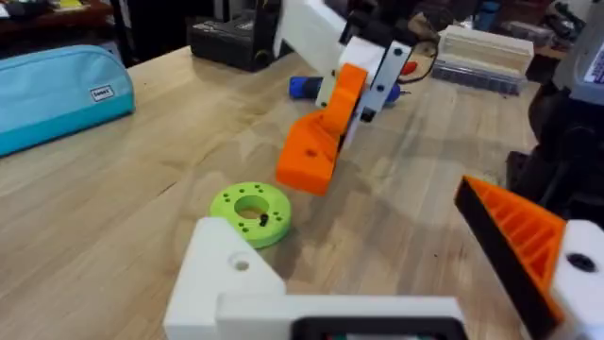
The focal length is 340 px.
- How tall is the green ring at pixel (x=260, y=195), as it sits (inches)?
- 0.8 in.
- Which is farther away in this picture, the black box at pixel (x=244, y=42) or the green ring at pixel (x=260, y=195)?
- The black box.
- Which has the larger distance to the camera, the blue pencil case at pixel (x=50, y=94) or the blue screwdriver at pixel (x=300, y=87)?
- The blue screwdriver.
